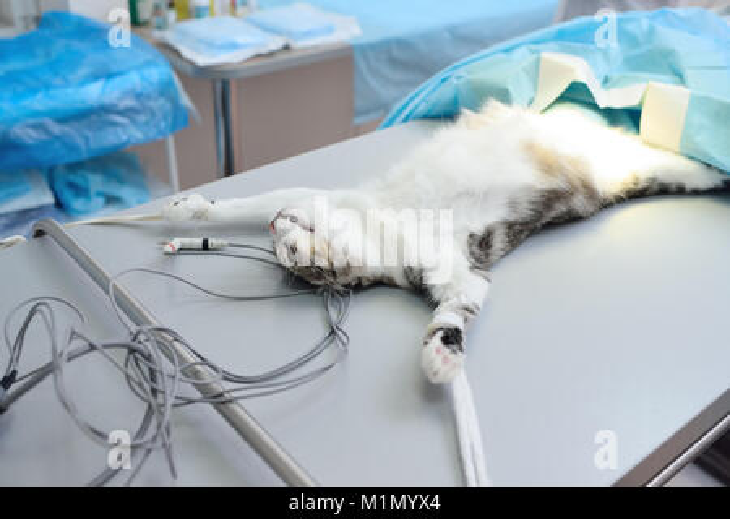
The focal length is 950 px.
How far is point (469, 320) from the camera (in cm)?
87.7
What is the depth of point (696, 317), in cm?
91.2
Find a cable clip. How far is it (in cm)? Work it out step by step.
Pixel: (192, 245)
Endpoints: (163, 247), (227, 242)
Size in the image = sqrt((227 - 163)^2 + (247 - 242)^2) = 64 px
Actual size: about 6.6 cm
Depth = focal length * actual size / size in the image = 950 * 6.6 / 64 = 98.0 cm
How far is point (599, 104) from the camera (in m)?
1.17
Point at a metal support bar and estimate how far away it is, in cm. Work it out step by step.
Pixel: (185, 356)
Endpoints: (46, 219), (309, 485)
Size in the image = sqrt((309 - 46)^2 + (485 - 219)^2) = 374 px
Actual size: about 30.0 cm
Depth = focal length * actual size / size in the image = 950 * 30.0 / 374 = 76.2 cm
